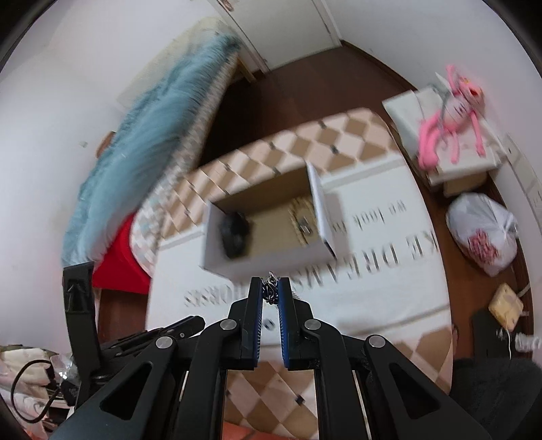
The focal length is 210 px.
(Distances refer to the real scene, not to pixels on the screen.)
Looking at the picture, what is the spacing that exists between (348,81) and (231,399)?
1.713m

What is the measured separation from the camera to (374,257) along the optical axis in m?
0.247

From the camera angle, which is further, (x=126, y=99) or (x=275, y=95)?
(x=126, y=99)

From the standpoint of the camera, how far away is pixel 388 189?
273 mm

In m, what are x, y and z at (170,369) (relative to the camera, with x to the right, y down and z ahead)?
(-0.033, 0.047, 0.054)

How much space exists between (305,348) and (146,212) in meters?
0.628

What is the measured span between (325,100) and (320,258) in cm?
128.6

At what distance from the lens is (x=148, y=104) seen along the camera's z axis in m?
1.456

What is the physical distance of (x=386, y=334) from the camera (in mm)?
199

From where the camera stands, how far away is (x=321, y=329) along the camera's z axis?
0.239ft

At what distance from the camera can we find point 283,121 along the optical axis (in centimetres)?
123.6

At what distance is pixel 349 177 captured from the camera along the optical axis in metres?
0.314

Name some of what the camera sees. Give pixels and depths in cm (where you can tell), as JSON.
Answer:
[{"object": "white plastic bag", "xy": [484, 234]}, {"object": "blue blanket", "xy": [142, 128], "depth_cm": 59.9}, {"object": "open cardboard box", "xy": [267, 260], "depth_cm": 26.1}, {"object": "pink plush toy", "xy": [447, 119]}]

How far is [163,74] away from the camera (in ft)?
5.102

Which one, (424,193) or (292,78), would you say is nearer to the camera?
(424,193)

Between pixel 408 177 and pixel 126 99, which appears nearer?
pixel 408 177

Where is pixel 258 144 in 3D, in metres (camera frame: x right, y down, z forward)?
(-0.025, -0.204, 0.464)

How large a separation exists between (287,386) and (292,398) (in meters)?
0.020
